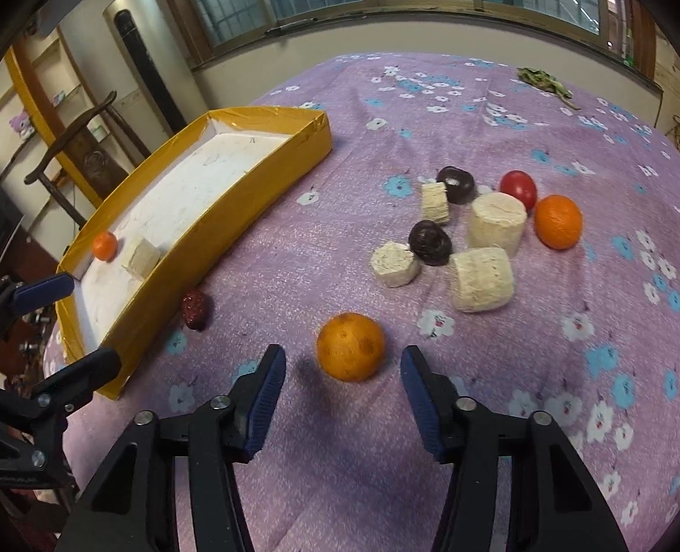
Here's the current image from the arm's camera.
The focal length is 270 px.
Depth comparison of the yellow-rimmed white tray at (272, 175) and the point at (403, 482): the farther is the yellow-rimmed white tray at (272, 175).
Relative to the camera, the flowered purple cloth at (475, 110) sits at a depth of 0.25 m.
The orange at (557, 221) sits 0.12 m from the camera.
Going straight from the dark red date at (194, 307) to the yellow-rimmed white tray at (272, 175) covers 0.11 m.
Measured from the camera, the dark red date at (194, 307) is 0.16 m away.
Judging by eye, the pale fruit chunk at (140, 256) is 0.19 m from the camera.
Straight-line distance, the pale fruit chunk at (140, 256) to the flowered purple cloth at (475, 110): 0.38 m.
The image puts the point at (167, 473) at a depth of 0.05 m.
